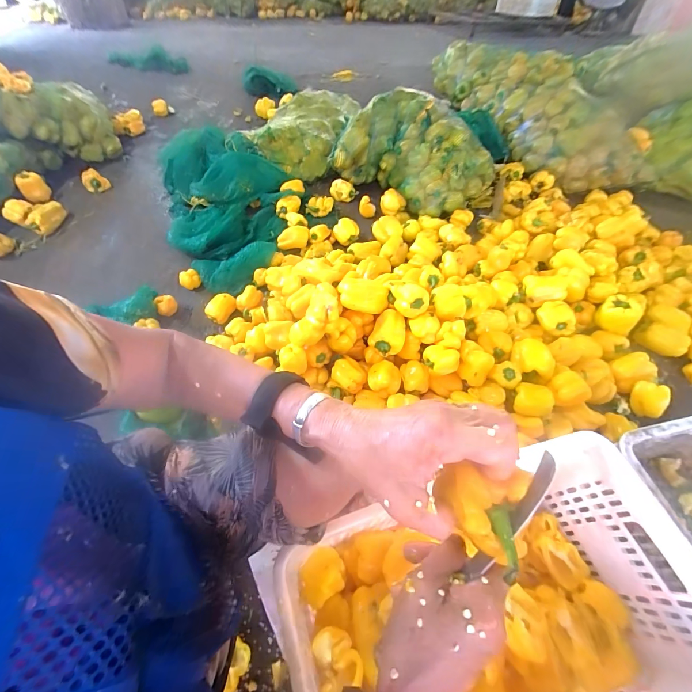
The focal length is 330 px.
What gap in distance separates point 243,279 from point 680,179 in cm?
182.6

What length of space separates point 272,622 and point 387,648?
518 mm

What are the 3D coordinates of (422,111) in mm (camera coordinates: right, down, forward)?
(292, -890, 1270)

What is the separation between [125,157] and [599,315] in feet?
6.731

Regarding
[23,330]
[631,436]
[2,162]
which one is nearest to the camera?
[23,330]

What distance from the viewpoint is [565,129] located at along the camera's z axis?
141.4 cm

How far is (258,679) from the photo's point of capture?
0.567 meters

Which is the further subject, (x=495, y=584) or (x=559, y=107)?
(x=559, y=107)

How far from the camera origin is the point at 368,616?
0.475m

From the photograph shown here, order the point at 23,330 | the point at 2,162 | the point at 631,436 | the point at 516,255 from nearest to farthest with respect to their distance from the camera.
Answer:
1. the point at 23,330
2. the point at 631,436
3. the point at 516,255
4. the point at 2,162

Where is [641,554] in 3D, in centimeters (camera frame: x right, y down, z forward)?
(44.3, 31.3, 50.1)

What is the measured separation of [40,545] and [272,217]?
127.2 cm

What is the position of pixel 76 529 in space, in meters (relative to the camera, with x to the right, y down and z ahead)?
(-0.164, 0.112, 0.202)

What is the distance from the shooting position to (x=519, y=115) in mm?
1557

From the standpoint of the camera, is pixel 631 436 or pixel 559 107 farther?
pixel 559 107

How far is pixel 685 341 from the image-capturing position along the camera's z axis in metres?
0.957

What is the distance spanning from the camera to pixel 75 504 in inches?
8.18

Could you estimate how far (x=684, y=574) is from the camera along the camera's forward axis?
44.8 cm

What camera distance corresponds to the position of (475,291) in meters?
0.866

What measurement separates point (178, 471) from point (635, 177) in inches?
77.22

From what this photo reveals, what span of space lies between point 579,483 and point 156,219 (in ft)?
5.240

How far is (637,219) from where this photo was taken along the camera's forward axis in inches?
50.40

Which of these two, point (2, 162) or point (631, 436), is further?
point (2, 162)
